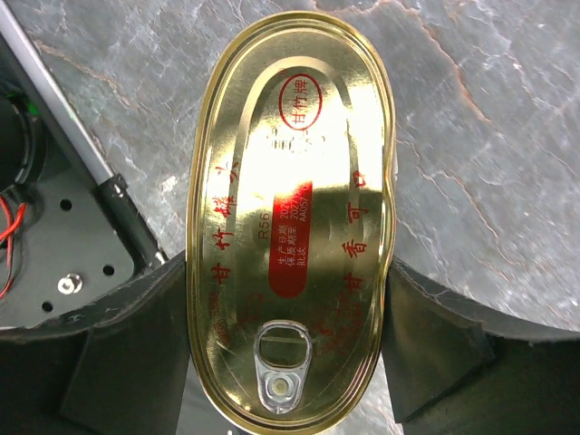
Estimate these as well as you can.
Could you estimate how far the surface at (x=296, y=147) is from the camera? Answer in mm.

123mm

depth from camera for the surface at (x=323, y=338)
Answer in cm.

11.9cm

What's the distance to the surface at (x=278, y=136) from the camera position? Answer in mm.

123mm

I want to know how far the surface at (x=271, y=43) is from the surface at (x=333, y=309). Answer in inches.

3.8in

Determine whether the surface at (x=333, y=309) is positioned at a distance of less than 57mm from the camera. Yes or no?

no

